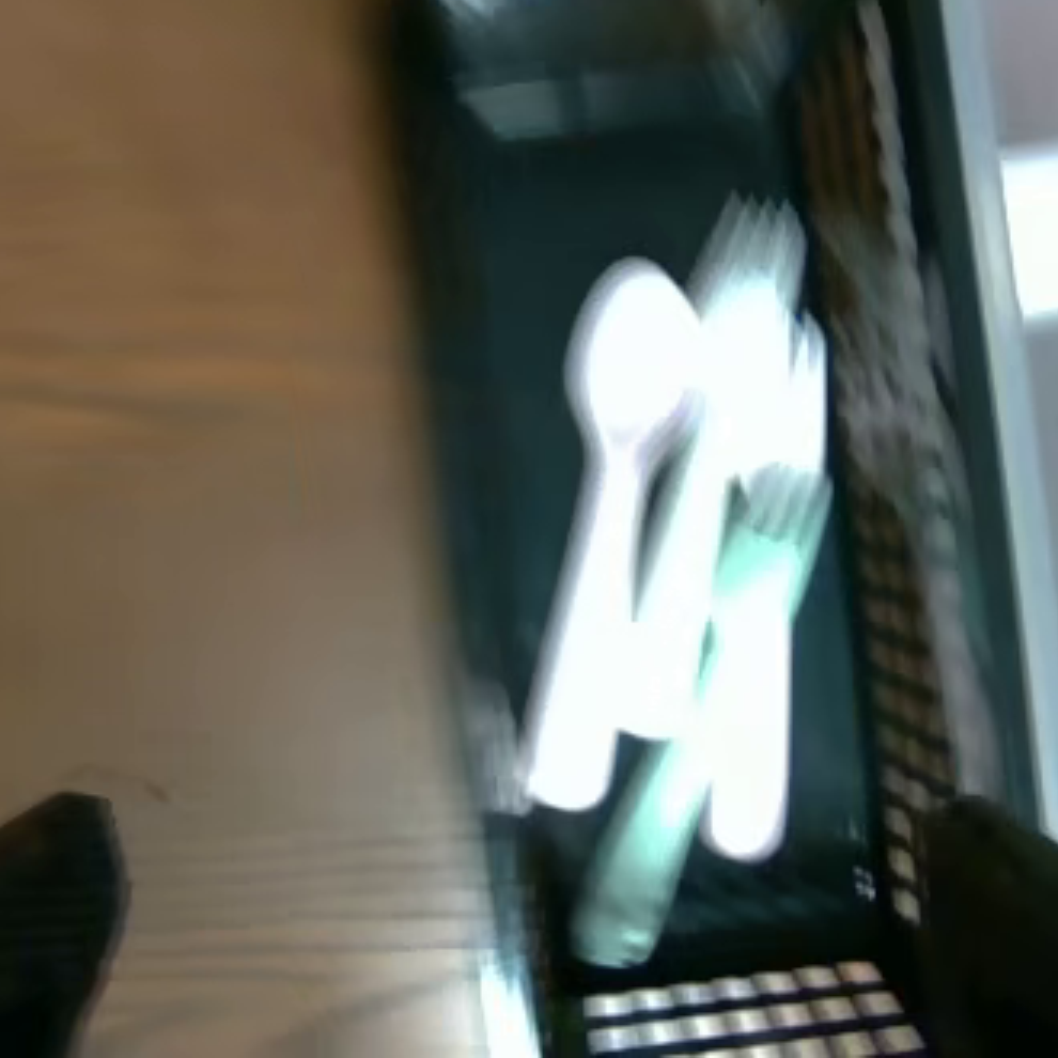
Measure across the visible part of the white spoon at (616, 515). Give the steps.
Real size ~ 16.5 cm
Edge pixels: (584, 808), (645, 260)
Apparent size = sqrt((645 - 584)**2 + (808 - 260)**2) = 551 px
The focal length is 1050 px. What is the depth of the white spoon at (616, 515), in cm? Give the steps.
Distance = focal length * real size / apparent size = 1050 * 16.5 / 551 = 31.4 cm
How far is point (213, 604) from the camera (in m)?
0.32
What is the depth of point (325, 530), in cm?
32.1
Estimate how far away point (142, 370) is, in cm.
32.1
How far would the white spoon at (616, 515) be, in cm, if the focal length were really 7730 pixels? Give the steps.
Distance = focal length * real size / apparent size = 7730 * 16.5 / 551 = 231.5 cm
